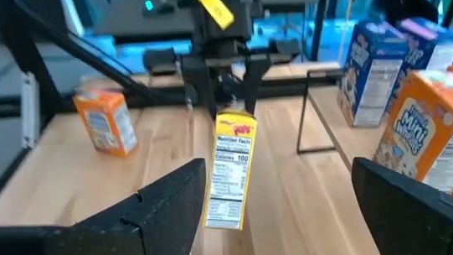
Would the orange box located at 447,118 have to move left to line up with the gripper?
yes
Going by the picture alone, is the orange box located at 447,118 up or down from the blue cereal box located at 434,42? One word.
down
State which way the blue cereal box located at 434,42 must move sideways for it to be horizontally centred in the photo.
left
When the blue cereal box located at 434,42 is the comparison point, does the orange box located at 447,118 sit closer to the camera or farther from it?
closer
